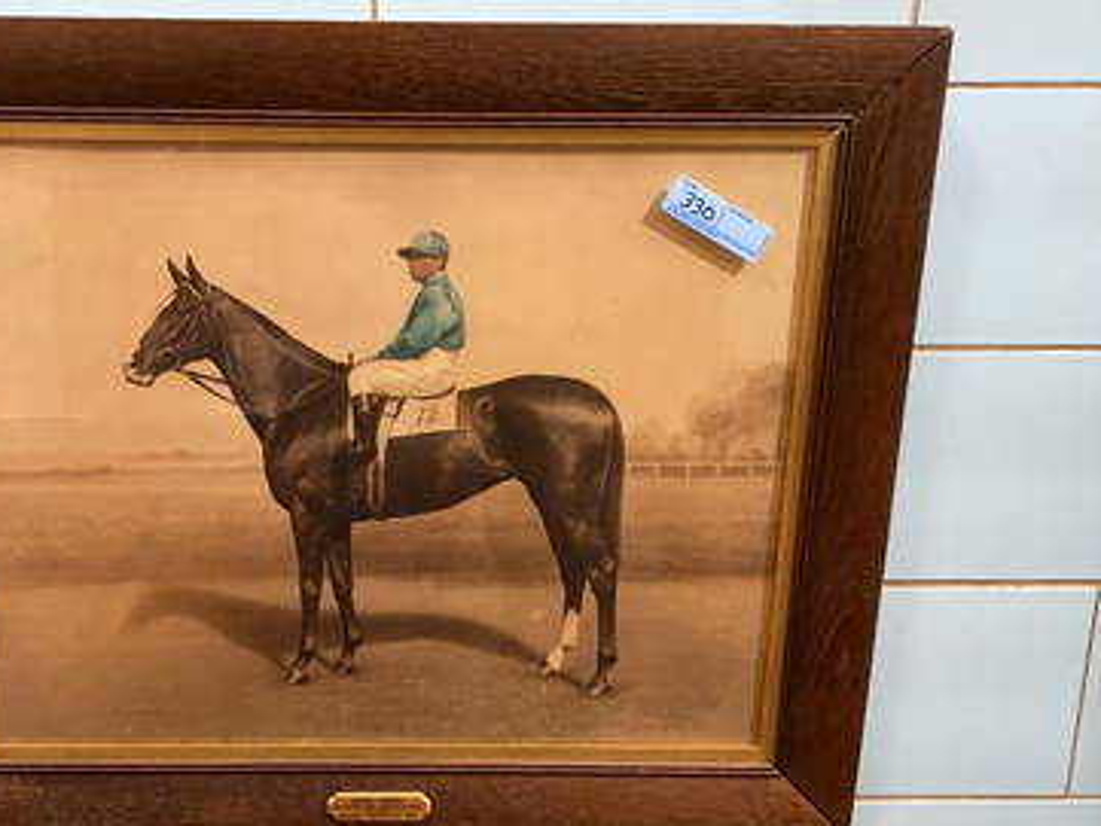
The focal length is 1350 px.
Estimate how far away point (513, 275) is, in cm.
81.3
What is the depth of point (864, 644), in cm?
86.6
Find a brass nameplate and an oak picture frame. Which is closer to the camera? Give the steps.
Brass nameplate: pixel (379, 806), depth ≈ 89.8 cm
Oak picture frame: pixel (373, 89), depth ≈ 77.6 cm
Depths: 77.6 < 89.8
Closer: oak picture frame
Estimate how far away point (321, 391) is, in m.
0.832
